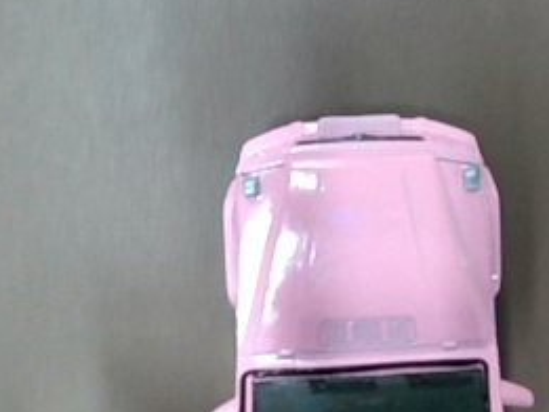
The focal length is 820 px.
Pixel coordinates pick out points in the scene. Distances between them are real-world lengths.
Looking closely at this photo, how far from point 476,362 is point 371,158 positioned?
0.131ft

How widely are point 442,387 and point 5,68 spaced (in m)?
0.11

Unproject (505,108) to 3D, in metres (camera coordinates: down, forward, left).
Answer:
(-0.020, 0.164, -0.048)

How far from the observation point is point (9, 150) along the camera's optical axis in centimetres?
17.5

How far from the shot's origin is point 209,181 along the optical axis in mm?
172

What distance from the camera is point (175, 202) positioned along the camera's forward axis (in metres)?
0.17

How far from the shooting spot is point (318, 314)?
0.14m

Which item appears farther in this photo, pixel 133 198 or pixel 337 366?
pixel 133 198

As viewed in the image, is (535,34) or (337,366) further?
(535,34)

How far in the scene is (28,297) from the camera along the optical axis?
0.18 meters

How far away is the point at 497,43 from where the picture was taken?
6.40 inches

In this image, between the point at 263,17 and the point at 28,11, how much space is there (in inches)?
1.83

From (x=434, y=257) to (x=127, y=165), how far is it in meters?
0.07

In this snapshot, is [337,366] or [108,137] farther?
[108,137]

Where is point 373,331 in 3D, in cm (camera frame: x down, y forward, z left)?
(2.2, 14.2, -1.7)

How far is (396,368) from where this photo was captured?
0.456 feet

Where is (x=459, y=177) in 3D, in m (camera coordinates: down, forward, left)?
(-0.005, 0.143, -0.033)

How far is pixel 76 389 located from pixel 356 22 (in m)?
0.10

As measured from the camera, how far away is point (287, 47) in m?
0.17

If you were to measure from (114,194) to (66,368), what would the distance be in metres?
0.04

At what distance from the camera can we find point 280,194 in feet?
0.47
